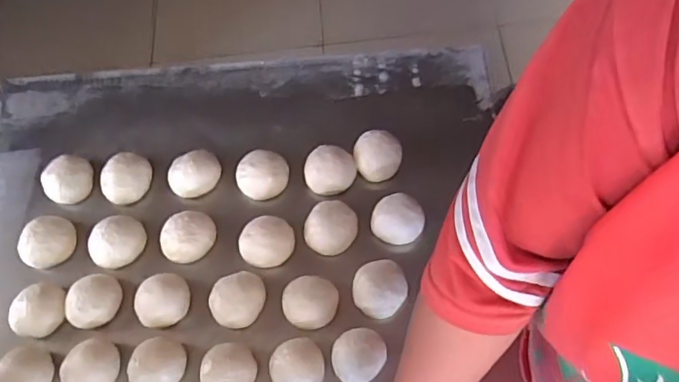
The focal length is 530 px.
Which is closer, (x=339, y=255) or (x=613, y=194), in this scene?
(x=613, y=194)

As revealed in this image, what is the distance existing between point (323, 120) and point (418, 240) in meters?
0.233

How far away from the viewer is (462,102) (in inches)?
32.51

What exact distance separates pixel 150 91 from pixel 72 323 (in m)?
0.382

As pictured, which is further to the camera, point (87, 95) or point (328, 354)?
point (87, 95)

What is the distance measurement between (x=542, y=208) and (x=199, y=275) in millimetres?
519

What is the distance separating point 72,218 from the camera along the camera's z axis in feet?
2.556

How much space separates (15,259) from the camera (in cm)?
76.2

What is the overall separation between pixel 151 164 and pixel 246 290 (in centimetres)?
26.6

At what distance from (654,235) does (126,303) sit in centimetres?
66.0

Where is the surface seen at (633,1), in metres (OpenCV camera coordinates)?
(0.128, -0.082, 0.237)

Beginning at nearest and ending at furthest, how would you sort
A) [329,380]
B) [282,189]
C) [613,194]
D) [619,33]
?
[619,33] → [613,194] → [329,380] → [282,189]

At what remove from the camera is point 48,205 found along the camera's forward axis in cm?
79.4

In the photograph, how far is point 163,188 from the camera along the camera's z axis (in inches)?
31.38

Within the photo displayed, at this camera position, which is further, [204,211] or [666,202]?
[204,211]

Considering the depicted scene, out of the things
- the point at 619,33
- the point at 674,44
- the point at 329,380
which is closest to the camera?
the point at 674,44

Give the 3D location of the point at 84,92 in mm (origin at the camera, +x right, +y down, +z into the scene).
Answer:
(-415, -158, 889)

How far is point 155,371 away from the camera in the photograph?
0.638 m

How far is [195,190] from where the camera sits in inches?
30.45

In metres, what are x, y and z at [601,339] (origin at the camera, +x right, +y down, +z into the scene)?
(0.146, 0.084, 0.292)

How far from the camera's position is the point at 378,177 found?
0.769 meters

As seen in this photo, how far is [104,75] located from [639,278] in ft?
2.828

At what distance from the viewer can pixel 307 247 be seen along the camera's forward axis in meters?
0.728
